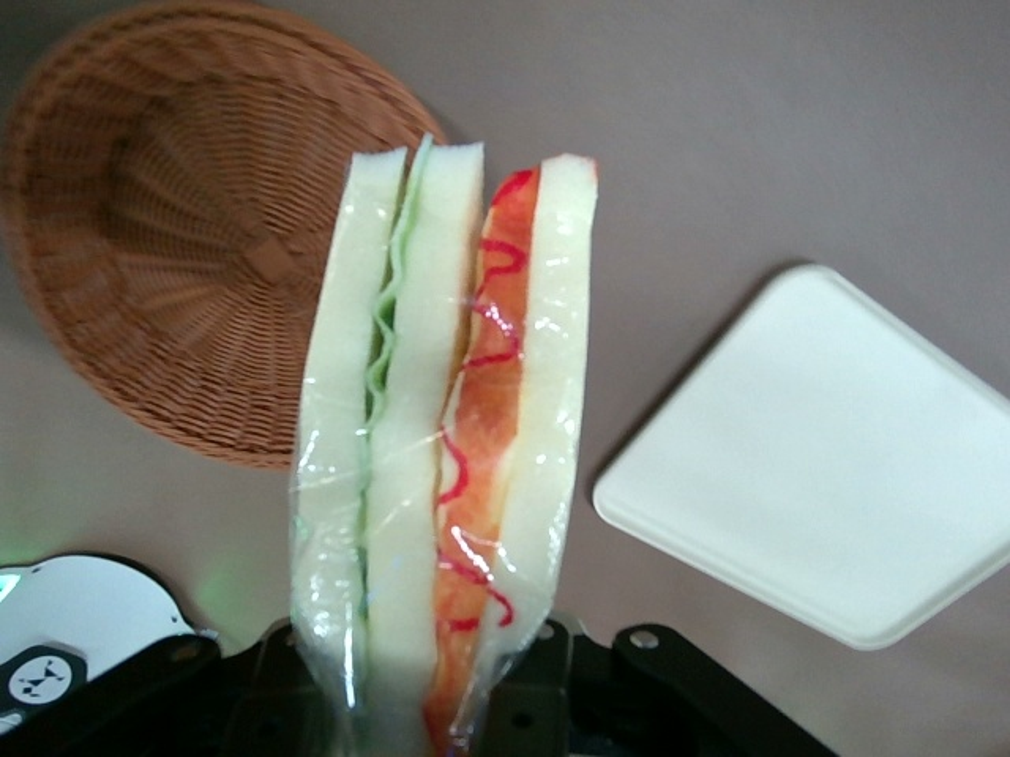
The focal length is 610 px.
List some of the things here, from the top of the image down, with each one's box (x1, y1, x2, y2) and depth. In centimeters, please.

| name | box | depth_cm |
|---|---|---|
| brown wicker basket | [2, 0, 442, 468] | 38.4 |
| white rectangular tray | [593, 265, 1010, 650] | 51.4 |

